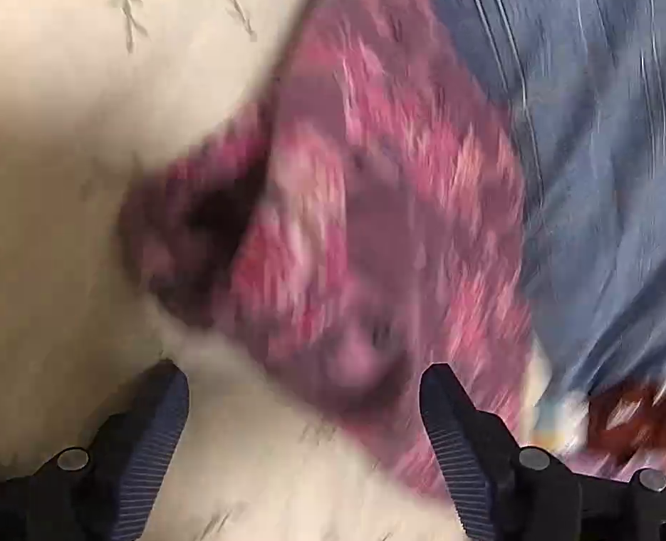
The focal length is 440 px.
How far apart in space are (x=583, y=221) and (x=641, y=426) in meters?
0.534

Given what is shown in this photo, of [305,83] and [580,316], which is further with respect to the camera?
[580,316]

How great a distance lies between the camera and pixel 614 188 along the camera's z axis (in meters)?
0.386

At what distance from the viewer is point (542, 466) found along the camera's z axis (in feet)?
0.235

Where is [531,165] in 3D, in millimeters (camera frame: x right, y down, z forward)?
(184, -96, 370)

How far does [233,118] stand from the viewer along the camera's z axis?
0.435ft

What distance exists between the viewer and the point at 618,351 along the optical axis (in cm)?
66.2

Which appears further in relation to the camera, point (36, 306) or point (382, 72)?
point (382, 72)

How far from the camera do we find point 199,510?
0.112m

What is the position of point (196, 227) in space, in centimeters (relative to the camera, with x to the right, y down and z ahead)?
(-3.9, -1.2, 12.0)

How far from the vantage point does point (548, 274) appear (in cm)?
49.0

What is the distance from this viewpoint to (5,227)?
73 millimetres

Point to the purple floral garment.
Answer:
(369, 232)

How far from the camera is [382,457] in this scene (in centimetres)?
19.2

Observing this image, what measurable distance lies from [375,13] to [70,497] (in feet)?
0.724

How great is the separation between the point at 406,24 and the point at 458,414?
8.23 inches

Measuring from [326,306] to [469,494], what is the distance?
80 millimetres

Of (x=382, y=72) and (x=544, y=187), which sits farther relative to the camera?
(x=544, y=187)
